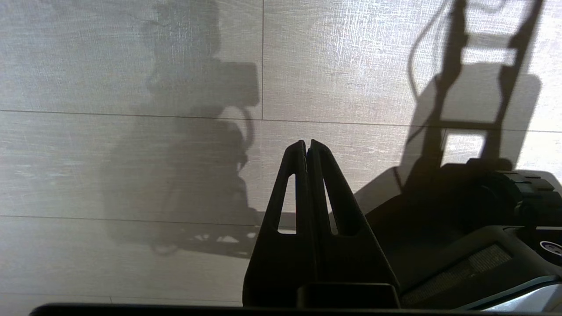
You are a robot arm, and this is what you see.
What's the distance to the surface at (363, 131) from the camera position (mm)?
436
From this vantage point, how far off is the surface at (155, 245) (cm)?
53.6
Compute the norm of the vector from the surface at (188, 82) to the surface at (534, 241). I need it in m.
0.450
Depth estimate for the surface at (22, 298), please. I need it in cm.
61.3
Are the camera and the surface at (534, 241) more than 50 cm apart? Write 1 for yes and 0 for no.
0
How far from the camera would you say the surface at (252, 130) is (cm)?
43.7
